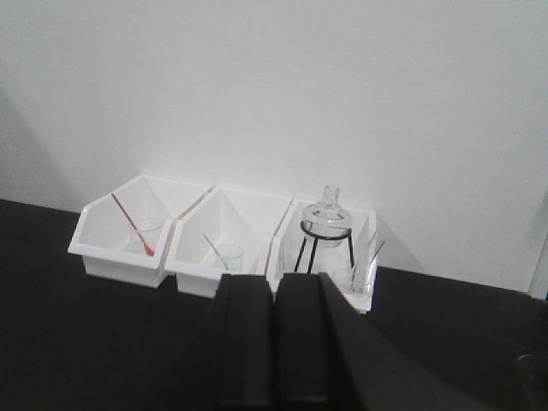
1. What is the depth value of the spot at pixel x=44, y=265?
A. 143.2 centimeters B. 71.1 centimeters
B. 71.1 centimeters
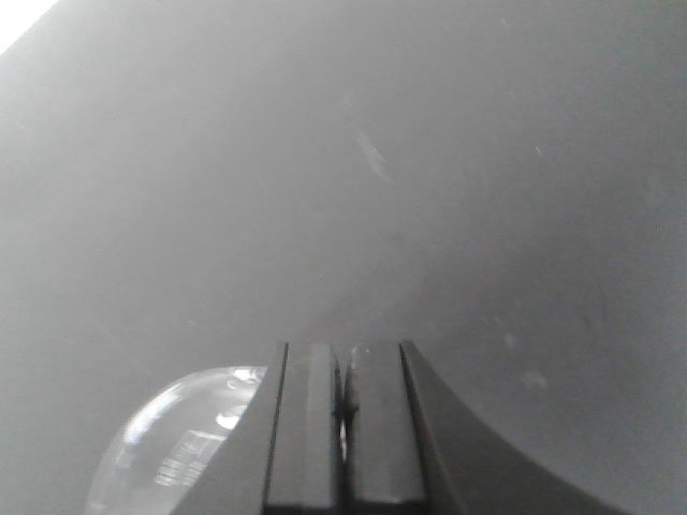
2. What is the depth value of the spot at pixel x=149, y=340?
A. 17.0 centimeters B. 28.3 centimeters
B. 28.3 centimeters
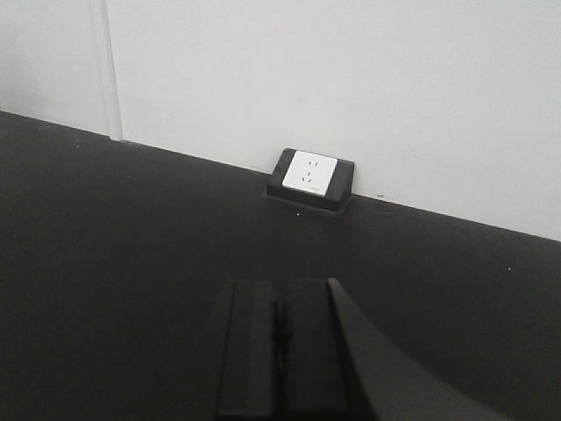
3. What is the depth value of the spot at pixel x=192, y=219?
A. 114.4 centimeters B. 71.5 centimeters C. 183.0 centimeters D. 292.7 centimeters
B. 71.5 centimeters
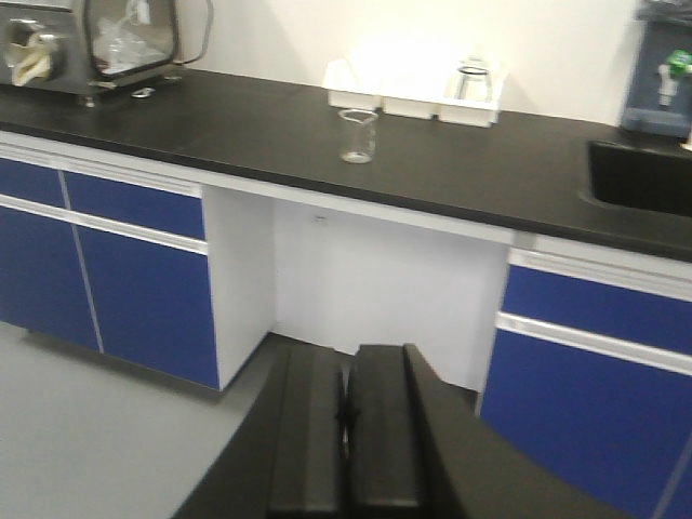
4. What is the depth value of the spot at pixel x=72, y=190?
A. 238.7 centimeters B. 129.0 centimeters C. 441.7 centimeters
B. 129.0 centimeters
